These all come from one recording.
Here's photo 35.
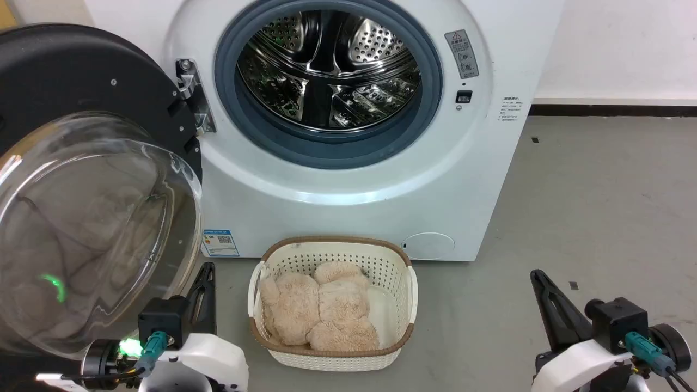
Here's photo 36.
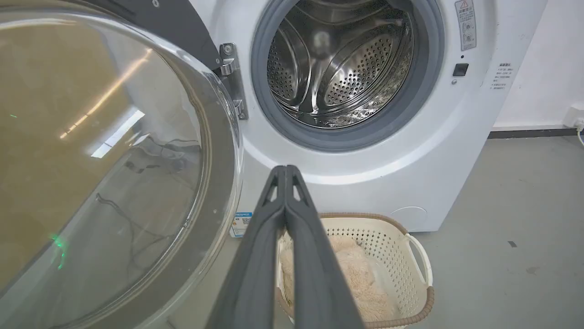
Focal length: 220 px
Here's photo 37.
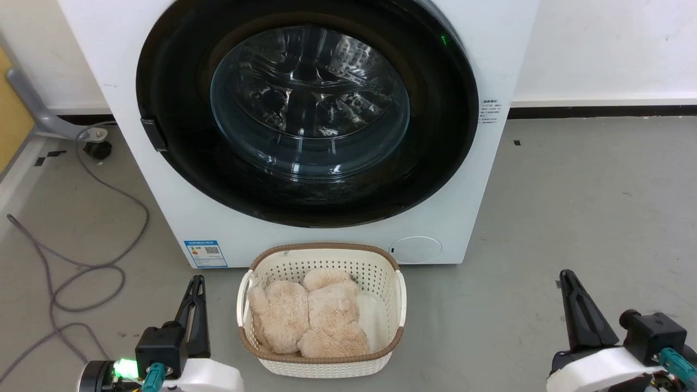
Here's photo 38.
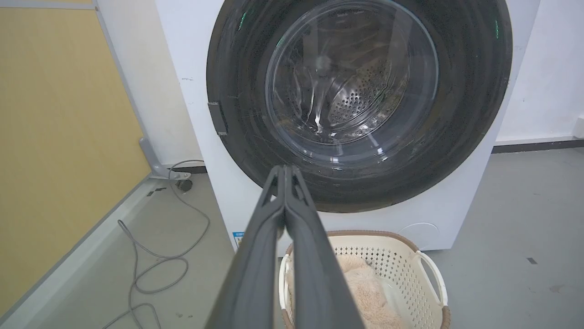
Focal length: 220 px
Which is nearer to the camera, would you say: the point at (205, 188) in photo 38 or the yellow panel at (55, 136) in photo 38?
yellow panel at (55, 136) in photo 38

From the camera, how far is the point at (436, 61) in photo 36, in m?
0.379

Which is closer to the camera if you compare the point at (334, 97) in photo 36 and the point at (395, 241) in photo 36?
point at (395, 241) in photo 36

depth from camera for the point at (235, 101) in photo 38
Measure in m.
0.398

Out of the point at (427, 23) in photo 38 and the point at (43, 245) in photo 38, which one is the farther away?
point at (43, 245) in photo 38

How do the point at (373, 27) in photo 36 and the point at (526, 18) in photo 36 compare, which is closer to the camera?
point at (526, 18) in photo 36

